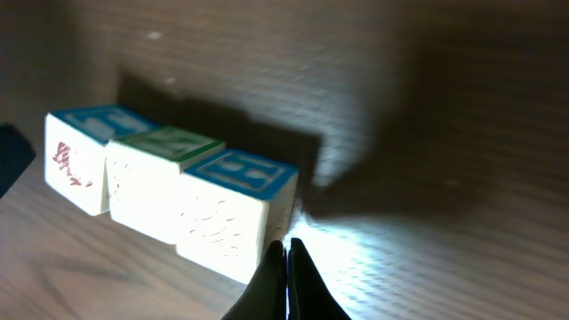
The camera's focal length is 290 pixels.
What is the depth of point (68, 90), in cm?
13.4
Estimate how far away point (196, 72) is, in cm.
10.7
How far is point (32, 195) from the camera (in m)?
0.173
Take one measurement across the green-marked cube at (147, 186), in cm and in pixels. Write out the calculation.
Physical size ≈ 4.0 cm
Endpoints: (129, 227), (174, 127)
Size in the image = √((174 − 129)² + (227 − 127)²) = 110 px
